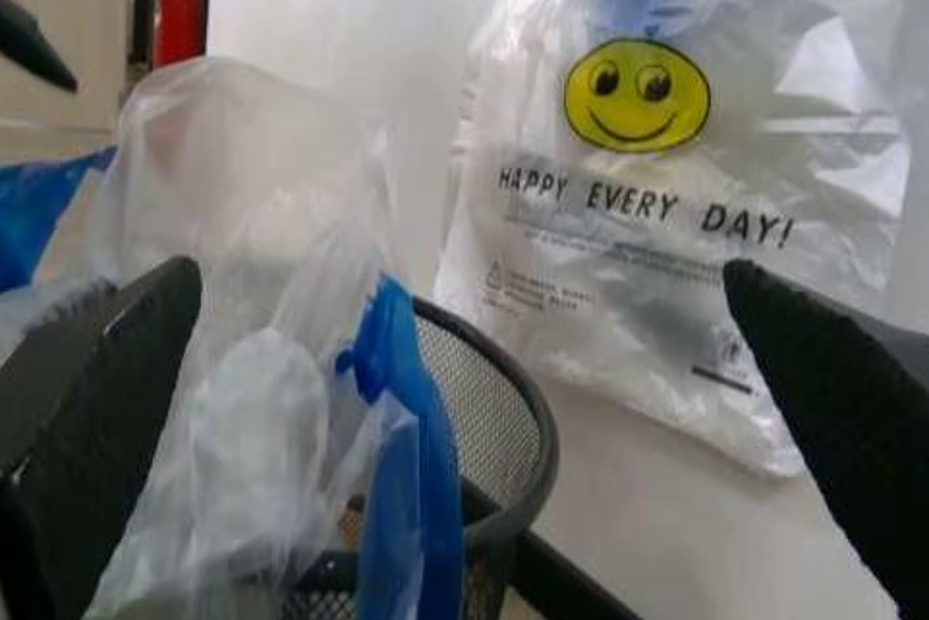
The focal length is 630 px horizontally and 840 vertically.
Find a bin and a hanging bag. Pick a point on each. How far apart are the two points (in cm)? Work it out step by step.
Bin: pixel (501, 420), depth: about 34.3 cm
Hanging bag: pixel (690, 124), depth: about 41.5 cm
Gap in the image plane: about 19.2 cm
Depth gap = 41.5 - 34.3 = 7.2 cm
Total distance = sqrt(gap in the image plane^2 + depth gap^2) = sqrt(19.2^2 + 7.2^2) = 20.5 cm
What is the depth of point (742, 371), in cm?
39.0
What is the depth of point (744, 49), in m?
0.391
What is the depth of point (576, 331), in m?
0.468
